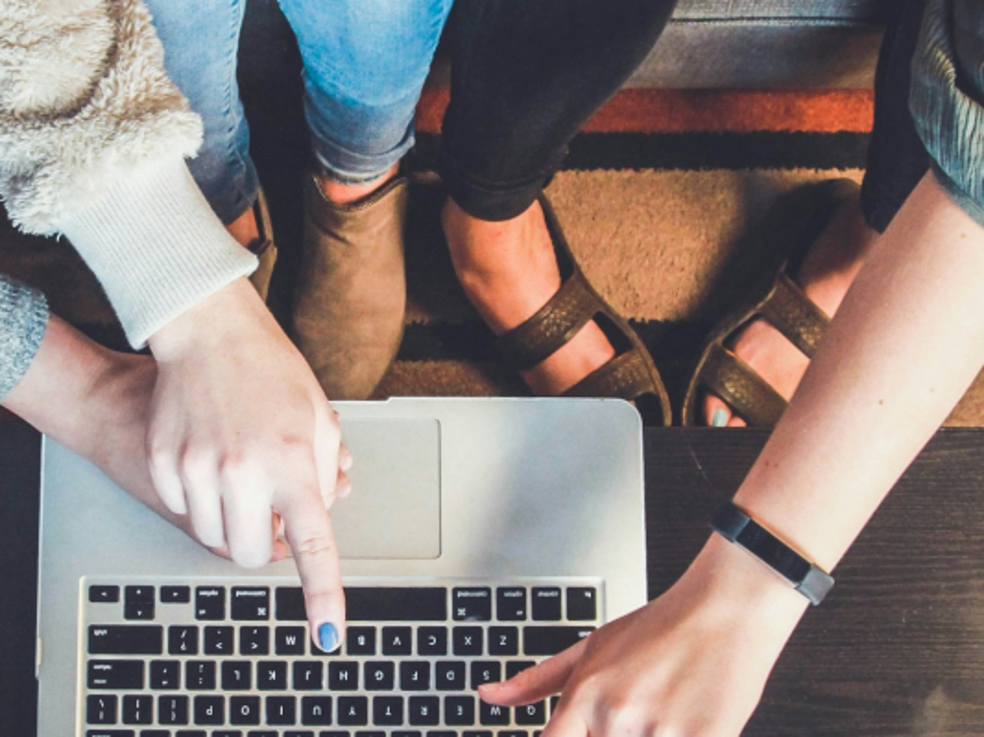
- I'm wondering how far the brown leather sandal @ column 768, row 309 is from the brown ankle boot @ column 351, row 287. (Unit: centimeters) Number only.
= 31.8
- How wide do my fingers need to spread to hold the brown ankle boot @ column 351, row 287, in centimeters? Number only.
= 7.6
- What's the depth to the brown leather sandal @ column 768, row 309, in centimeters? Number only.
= 89.2
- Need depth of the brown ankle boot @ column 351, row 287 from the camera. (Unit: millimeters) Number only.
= 851
